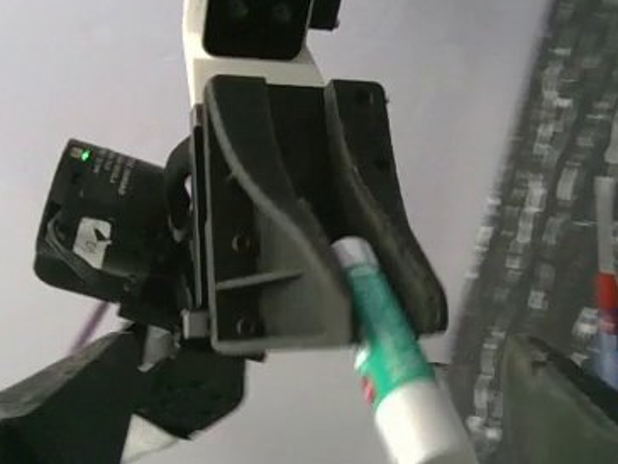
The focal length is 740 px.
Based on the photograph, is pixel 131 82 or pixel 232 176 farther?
pixel 131 82

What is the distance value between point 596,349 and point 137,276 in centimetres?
33.1

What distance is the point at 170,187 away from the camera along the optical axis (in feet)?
1.131

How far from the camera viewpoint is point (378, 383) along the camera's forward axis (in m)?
0.203

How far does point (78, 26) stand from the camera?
718 millimetres

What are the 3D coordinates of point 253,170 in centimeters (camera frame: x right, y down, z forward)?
(-1.9, -2.1, 25.4)

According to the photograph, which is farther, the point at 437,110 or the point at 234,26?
the point at 437,110

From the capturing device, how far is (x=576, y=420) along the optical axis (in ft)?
0.332

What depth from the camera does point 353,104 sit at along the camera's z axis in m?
0.286

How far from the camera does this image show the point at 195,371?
376 mm

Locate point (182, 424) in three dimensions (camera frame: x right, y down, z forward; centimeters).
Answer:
(-6.9, 10.5, 40.2)

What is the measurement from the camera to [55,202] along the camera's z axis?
332 mm

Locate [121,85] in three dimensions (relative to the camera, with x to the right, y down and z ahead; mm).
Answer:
(-183, -143, 739)

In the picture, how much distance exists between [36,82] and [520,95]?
0.476 m

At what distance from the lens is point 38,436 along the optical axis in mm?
104

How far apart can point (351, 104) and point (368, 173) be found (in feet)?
0.111

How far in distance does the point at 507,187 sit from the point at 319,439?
1.321 feet

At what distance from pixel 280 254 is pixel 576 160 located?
40.6cm

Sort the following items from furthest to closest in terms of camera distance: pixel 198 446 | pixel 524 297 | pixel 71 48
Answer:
pixel 198 446, pixel 71 48, pixel 524 297

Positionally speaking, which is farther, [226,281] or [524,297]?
[524,297]

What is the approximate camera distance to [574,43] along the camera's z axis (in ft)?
2.038

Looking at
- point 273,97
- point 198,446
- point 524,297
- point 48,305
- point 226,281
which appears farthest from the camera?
point 198,446

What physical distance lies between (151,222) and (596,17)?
1.400 feet
